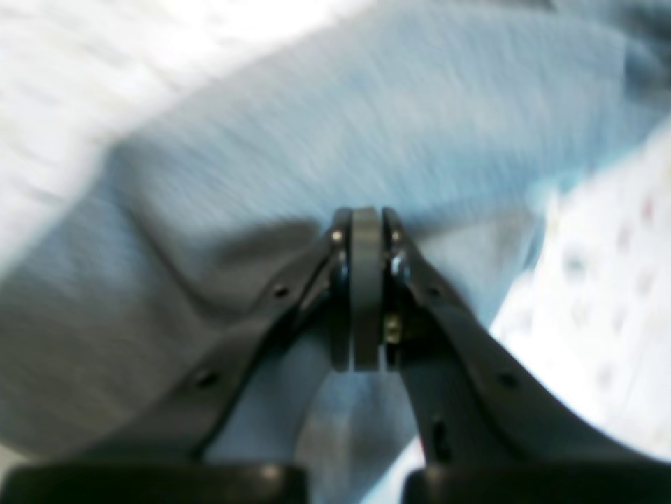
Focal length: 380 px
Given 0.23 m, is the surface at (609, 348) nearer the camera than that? yes
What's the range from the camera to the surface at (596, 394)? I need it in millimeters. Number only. 138
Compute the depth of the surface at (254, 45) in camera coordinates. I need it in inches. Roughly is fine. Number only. 8
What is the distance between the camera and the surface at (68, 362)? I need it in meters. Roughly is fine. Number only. 0.15
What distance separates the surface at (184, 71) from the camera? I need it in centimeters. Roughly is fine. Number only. 19
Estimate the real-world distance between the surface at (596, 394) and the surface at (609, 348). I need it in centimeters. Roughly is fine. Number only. 2
